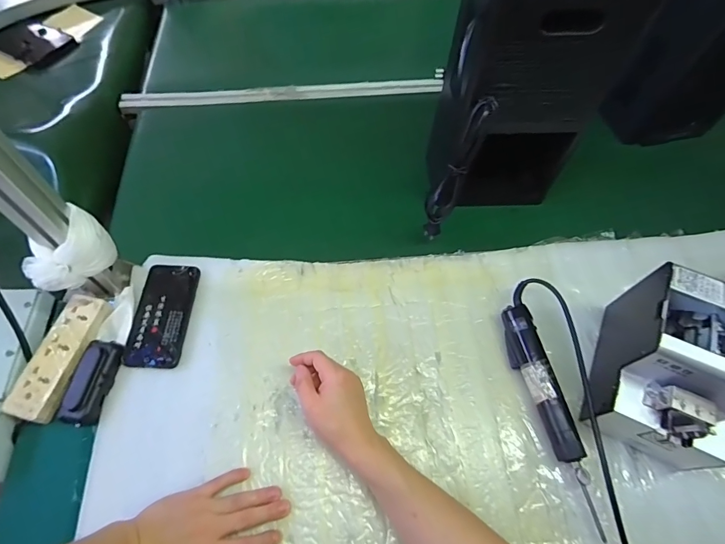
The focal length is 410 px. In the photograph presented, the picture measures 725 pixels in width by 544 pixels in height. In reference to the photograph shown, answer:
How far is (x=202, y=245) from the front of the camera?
785mm

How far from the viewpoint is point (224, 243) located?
31.38 inches

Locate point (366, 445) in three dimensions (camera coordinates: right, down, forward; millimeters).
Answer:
(3, 192, 456)

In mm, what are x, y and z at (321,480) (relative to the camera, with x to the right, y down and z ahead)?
(-50, 250, 495)

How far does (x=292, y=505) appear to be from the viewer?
48.0cm

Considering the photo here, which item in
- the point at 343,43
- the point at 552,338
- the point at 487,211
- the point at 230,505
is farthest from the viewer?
the point at 343,43

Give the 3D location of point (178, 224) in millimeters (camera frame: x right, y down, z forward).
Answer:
(-351, -90, 767)

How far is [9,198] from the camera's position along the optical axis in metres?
0.413

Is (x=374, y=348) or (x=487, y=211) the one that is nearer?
(x=374, y=348)

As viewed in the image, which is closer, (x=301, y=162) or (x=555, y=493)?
(x=555, y=493)

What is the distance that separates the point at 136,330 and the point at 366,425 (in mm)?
348

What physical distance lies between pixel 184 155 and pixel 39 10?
2.132ft

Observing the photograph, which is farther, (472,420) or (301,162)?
(301,162)

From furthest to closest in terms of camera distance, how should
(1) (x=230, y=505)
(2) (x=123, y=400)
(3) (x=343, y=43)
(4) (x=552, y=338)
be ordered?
(3) (x=343, y=43), (4) (x=552, y=338), (2) (x=123, y=400), (1) (x=230, y=505)

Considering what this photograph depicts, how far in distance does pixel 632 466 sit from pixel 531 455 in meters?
0.121

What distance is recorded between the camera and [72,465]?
495 millimetres

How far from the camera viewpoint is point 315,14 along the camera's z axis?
3.418 ft

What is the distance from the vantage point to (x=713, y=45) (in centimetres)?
74.2

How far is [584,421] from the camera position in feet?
1.754

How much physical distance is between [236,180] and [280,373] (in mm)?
419

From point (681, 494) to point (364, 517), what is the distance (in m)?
0.379

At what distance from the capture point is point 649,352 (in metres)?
0.456

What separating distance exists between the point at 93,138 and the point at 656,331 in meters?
0.953
